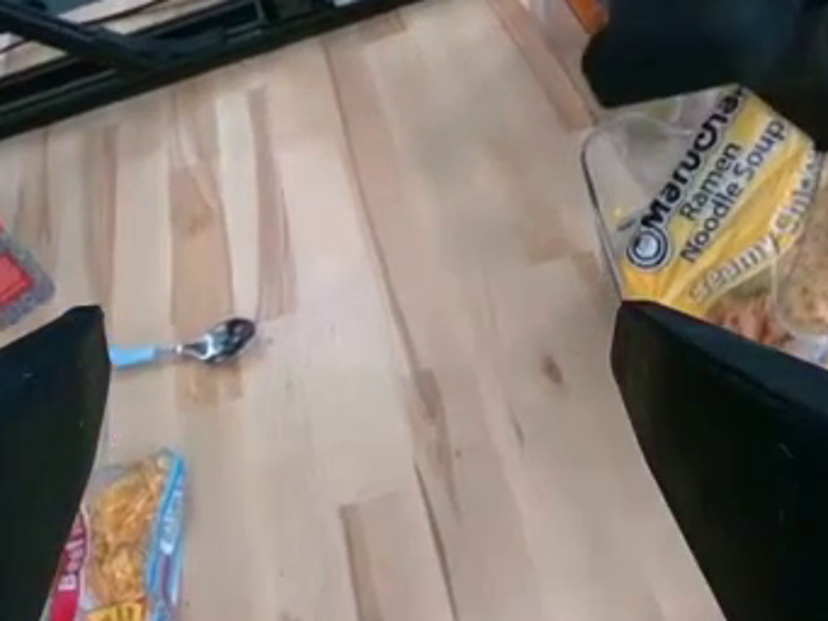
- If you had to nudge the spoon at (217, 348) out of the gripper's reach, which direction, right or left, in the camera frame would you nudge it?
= left
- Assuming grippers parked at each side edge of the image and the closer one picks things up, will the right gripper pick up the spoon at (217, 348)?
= no
